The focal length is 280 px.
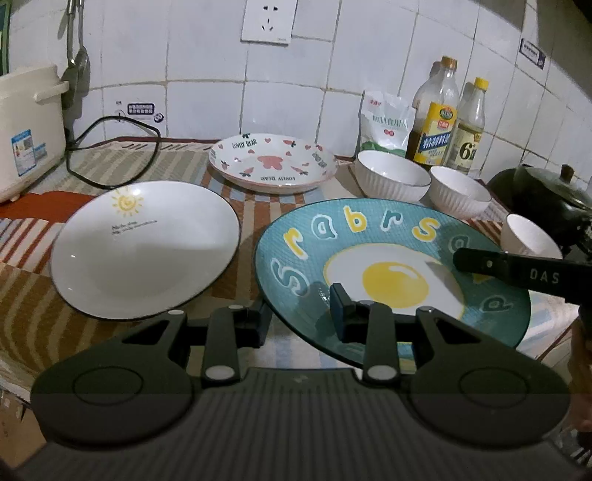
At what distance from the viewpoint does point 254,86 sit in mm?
460

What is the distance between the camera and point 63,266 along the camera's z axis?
18.2 centimetres

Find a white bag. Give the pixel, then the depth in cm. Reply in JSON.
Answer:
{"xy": [387, 122], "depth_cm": 49.9}

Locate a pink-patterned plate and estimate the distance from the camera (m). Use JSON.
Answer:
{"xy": [272, 163], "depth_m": 0.451}

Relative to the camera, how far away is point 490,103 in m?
0.496

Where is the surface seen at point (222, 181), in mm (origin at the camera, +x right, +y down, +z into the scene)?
(-111, -70, 393)

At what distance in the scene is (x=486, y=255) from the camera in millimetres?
179

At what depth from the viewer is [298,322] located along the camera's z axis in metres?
0.145

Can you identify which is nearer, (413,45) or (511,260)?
(511,260)

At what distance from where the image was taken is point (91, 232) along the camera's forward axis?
238 millimetres

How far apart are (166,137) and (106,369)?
0.540m

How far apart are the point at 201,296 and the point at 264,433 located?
20.3 cm

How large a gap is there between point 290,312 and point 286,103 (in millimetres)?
442

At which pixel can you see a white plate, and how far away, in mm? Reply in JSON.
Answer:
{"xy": [144, 248], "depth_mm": 258}

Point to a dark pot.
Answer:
[544,192]

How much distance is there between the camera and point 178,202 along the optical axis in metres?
0.305

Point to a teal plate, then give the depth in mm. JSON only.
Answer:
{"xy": [392, 281], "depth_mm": 203}

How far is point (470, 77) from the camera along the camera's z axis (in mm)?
459

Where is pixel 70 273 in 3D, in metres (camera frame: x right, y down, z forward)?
(-0.205, 0.040, 0.183)

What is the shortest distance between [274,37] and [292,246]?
400 mm

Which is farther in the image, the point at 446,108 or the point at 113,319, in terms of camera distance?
the point at 446,108

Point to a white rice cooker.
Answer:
(26, 137)

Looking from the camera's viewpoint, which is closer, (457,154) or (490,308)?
(490,308)
